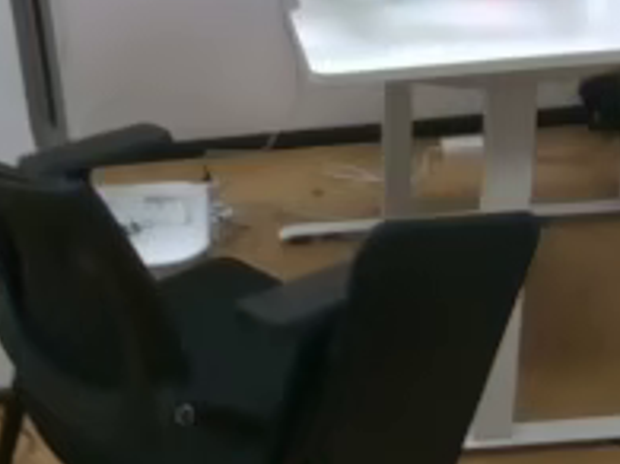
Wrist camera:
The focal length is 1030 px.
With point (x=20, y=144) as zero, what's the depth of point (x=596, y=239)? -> 0.73 m
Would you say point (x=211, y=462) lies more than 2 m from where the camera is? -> no
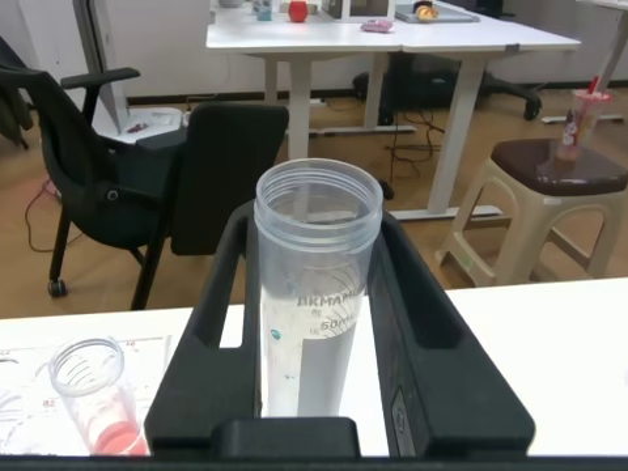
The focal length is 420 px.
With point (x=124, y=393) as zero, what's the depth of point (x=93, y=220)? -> 0.71 m
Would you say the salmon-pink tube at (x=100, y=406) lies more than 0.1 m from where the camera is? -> yes
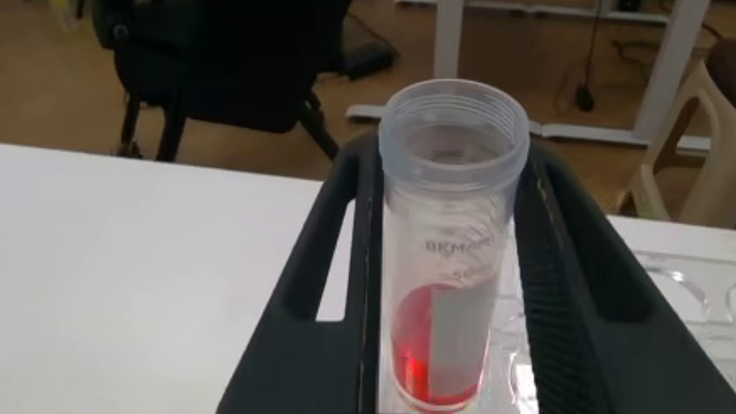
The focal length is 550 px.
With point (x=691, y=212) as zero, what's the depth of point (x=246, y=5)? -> -0.18 m
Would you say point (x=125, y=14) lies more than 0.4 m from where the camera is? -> yes
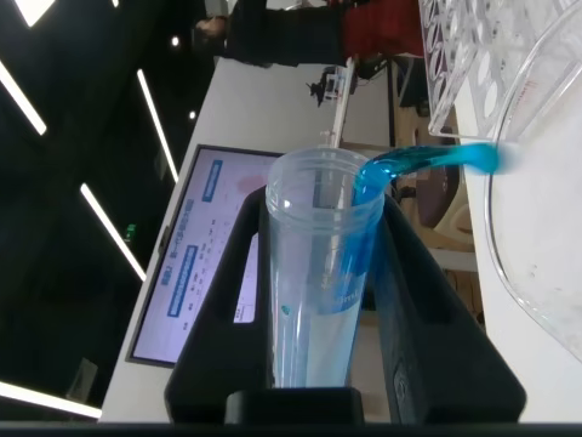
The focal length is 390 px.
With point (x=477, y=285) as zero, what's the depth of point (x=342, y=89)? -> 0.63 m
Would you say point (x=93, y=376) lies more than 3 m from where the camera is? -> yes
